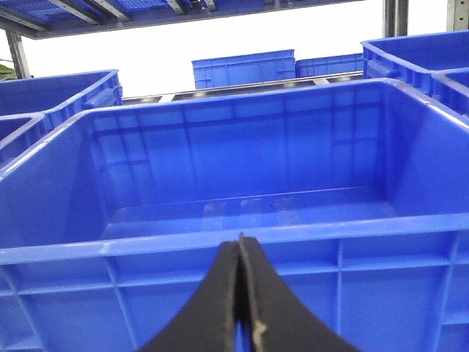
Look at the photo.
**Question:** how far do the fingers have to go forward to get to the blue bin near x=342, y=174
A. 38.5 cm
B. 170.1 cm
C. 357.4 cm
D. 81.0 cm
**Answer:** A

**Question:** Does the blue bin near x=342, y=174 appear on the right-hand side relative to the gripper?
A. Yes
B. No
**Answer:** A

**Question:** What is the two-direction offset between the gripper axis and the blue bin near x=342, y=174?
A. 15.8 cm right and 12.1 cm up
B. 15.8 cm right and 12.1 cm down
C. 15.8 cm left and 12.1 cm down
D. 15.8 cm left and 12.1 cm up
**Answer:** B

